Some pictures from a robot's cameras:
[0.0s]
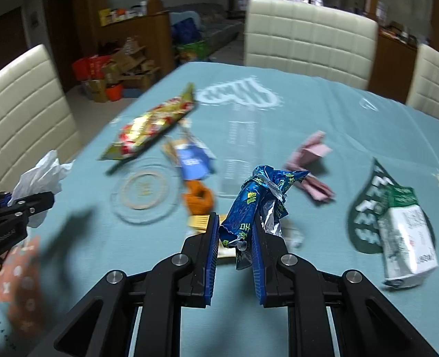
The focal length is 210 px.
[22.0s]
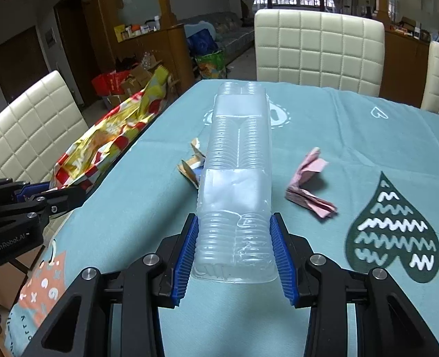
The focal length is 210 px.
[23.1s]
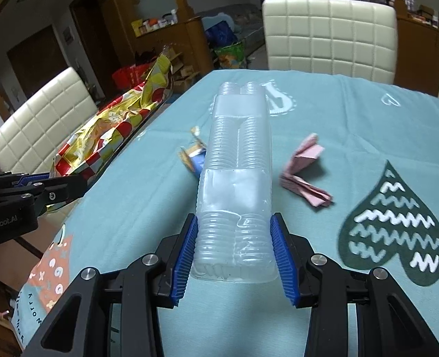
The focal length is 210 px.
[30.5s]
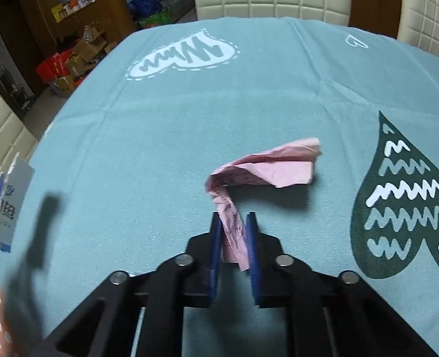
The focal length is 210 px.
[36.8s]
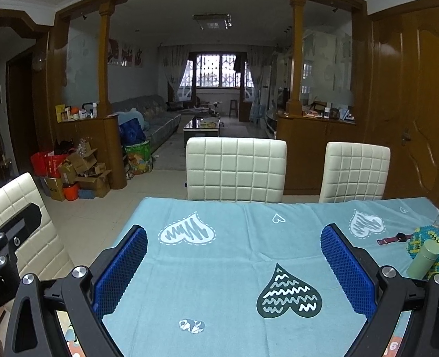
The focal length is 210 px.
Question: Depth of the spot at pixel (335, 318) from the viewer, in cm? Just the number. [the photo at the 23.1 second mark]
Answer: 5

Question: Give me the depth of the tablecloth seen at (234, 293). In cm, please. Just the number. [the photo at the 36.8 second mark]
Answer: 42

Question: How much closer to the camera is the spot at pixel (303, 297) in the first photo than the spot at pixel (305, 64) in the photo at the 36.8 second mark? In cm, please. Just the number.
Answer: 208

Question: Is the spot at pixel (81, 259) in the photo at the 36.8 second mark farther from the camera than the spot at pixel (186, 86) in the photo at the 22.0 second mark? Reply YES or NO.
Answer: NO

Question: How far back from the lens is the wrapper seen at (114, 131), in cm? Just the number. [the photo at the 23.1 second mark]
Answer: 15

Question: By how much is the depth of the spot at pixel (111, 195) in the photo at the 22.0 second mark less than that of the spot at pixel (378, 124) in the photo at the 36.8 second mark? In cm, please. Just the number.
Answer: 129

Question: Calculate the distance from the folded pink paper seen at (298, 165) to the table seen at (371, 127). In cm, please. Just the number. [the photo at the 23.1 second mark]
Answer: 18

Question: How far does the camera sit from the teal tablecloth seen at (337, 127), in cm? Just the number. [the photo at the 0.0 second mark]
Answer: 31

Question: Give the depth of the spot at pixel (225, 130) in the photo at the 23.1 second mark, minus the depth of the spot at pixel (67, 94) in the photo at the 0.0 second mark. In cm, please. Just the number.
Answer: -237

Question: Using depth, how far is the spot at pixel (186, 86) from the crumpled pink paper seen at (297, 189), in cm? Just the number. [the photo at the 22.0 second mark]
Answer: 228

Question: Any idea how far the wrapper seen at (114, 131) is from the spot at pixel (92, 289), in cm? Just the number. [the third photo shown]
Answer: 13

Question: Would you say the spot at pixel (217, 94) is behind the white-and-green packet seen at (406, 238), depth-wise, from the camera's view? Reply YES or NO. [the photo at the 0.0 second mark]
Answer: YES

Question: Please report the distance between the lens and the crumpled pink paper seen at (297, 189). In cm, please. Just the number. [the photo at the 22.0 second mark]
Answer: 23

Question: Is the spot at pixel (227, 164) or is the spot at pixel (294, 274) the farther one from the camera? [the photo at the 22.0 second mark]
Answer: spot at pixel (227, 164)

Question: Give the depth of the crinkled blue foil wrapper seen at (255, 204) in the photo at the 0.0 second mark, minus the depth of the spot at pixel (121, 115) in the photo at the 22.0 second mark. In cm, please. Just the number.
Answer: -6

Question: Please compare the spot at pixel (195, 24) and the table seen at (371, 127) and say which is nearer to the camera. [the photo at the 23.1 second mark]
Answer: table seen at (371, 127)

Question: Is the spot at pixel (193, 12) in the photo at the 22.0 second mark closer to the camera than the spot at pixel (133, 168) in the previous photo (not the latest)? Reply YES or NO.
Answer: NO

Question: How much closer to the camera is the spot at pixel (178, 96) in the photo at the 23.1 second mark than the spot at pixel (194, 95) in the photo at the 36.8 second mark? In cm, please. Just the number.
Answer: 274

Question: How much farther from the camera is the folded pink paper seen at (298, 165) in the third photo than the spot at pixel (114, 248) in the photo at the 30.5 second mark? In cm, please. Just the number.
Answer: 9

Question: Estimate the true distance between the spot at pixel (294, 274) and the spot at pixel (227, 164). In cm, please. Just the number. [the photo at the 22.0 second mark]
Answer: 8

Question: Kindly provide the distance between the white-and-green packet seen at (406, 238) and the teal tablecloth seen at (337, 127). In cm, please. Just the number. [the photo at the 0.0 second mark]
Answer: 23

